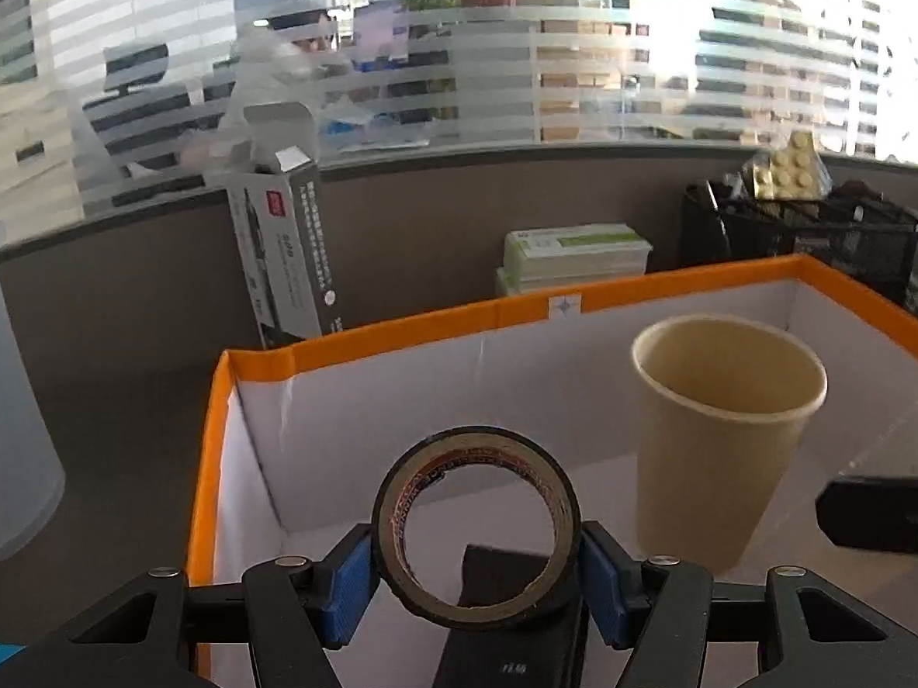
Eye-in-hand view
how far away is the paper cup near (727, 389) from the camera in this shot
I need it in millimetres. ~228 millimetres
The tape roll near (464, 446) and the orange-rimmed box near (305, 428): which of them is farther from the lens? the orange-rimmed box
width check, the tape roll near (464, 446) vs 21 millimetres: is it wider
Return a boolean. true
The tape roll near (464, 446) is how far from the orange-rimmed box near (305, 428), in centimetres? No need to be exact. ~11 centimetres
